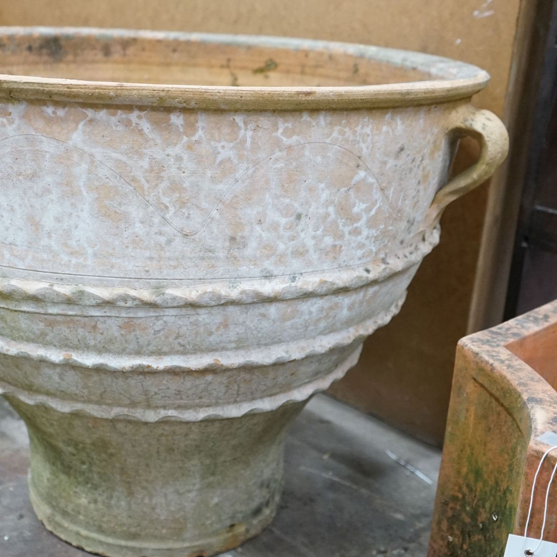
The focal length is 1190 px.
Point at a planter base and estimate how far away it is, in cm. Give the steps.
Position in the image: (155, 481)
Opposite edges: (29, 481), (281, 481)
Size in pixels = 281 - 29 = 252 px
Actual size ≈ 25.7 cm
Distance from the camera = focal length * actual size / size in pixels = 1190 * 25.7 / 252 = 121.4 cm
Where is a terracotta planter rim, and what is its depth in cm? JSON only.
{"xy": [166, 96], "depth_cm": 90.6}
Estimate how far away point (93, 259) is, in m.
0.97
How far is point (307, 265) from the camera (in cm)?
100.0
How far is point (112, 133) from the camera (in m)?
0.93
